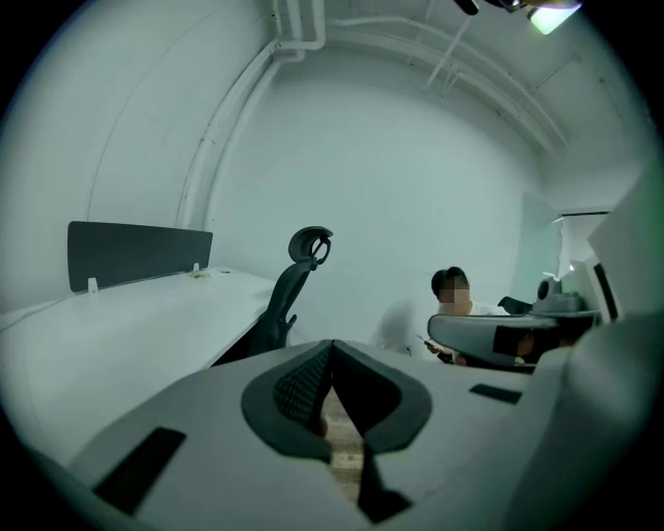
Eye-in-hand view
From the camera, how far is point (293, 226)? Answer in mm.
around 1114 mm
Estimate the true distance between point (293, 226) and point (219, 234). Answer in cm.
around 61.4 cm
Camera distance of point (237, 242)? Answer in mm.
around 1102 mm
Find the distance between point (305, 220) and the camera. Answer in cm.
around 111.4 cm
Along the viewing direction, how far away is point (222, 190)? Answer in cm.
around 93.6 cm
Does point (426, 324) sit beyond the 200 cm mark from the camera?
nope
